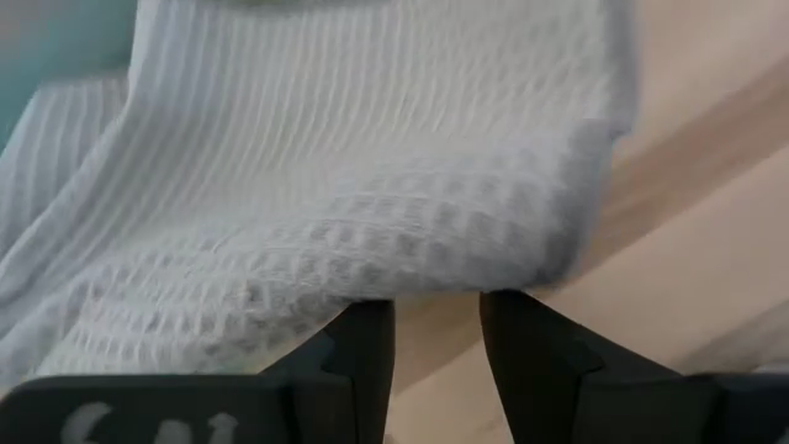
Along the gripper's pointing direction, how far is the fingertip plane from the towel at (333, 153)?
8.2 cm.

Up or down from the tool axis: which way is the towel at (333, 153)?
Up.

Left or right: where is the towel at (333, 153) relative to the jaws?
Left.

